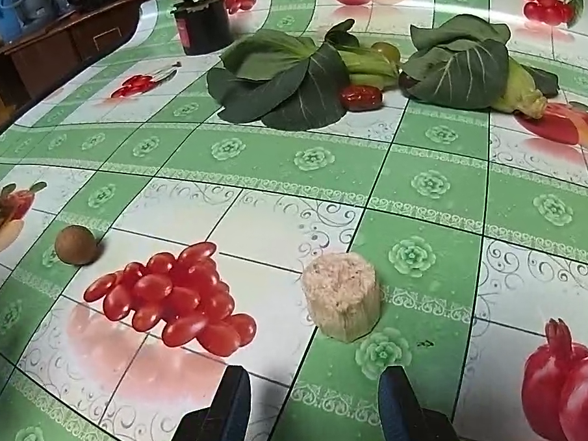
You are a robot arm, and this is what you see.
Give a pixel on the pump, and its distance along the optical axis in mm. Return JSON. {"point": null, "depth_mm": null}
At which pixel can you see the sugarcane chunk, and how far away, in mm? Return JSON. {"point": [341, 296], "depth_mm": 139}
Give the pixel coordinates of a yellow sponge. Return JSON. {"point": null}
